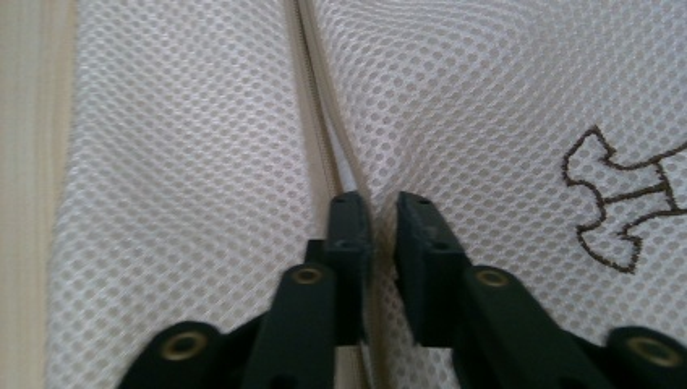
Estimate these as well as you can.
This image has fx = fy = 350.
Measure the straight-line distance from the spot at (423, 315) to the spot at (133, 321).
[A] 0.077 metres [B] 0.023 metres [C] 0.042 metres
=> A
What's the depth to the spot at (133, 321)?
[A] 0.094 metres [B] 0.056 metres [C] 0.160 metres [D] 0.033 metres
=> A
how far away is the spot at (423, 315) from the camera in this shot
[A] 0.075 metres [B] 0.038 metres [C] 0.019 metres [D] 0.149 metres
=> A
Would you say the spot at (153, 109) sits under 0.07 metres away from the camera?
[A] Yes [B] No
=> B
